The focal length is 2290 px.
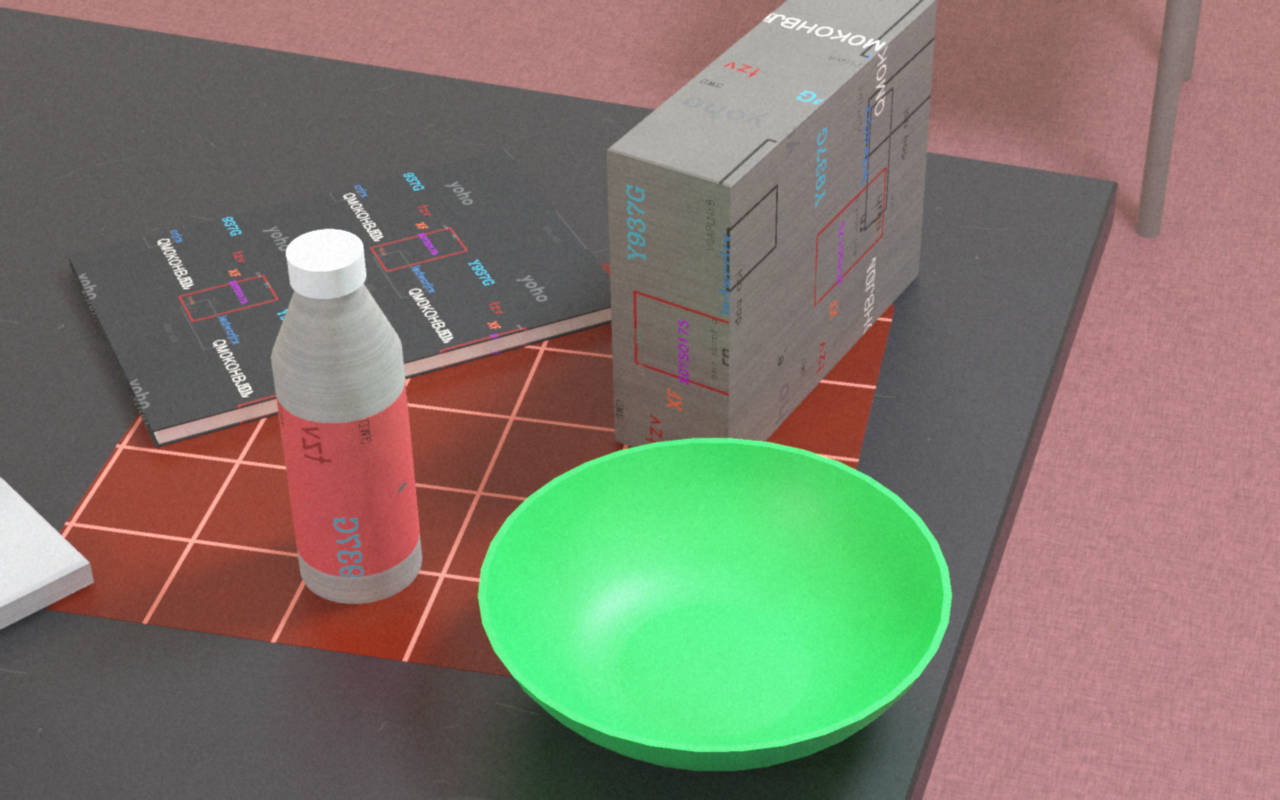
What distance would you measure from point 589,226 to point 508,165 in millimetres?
65

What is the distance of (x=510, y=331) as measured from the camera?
1117 mm

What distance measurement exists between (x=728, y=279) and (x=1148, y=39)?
7.158ft

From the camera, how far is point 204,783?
0.89 meters

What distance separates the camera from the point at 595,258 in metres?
1.17

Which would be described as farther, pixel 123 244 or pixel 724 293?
pixel 123 244

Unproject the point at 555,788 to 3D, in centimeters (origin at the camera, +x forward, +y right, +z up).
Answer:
(88.8, -3.3, -15.0)

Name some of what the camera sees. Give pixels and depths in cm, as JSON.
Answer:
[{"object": "bottle", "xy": [345, 427], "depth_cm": 91.9}, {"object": "bowl", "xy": [714, 601], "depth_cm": 96.6}]

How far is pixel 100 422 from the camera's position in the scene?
42.56 inches

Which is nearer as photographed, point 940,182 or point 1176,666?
point 940,182

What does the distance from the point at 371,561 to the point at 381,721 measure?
0.249 feet

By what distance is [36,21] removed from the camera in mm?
1411

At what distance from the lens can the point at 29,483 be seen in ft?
3.43

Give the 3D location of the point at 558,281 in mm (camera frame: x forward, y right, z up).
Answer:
(1152, -41, 60)

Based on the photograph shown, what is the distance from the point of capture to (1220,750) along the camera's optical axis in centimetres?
197.8

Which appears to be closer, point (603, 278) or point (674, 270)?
point (674, 270)

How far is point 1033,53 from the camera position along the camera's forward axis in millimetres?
2990

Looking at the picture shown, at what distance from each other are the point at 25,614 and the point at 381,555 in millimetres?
153
